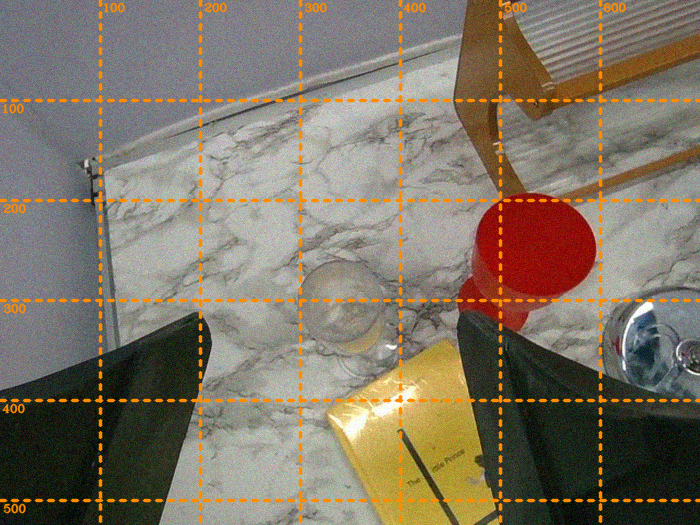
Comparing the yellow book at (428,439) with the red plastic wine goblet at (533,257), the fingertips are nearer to the red plastic wine goblet.
